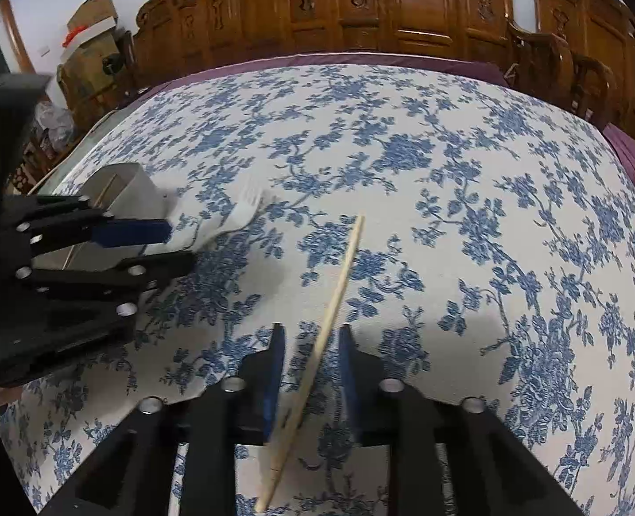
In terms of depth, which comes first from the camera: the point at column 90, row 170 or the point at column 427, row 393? The point at column 427, row 393 is closest.
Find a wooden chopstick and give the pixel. column 335, row 295
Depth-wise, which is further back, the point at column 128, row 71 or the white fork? That's the point at column 128, row 71.
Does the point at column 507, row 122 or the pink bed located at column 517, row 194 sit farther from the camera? This photo doesn't show any pink bed.
